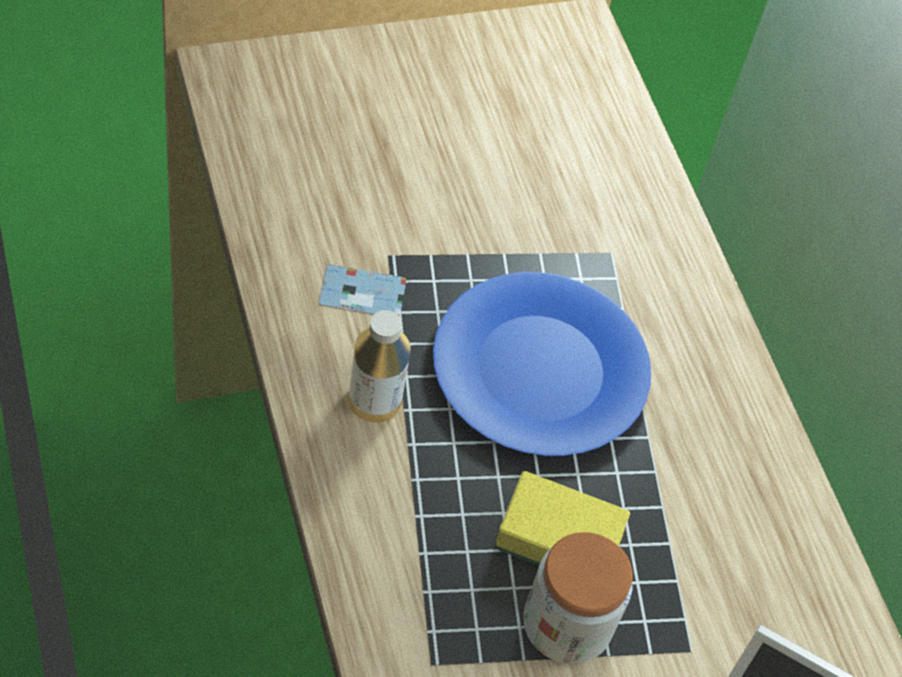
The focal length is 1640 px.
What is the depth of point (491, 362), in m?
1.711
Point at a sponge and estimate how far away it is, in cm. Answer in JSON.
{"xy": [553, 517], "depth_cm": 157.4}
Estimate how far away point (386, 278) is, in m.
1.761
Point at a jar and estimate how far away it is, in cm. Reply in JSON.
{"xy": [578, 598], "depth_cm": 144.8}
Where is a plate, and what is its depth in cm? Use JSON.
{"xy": [542, 363], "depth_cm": 171.8}
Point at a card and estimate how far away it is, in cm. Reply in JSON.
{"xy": [362, 290], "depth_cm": 174.8}
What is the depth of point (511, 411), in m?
1.680
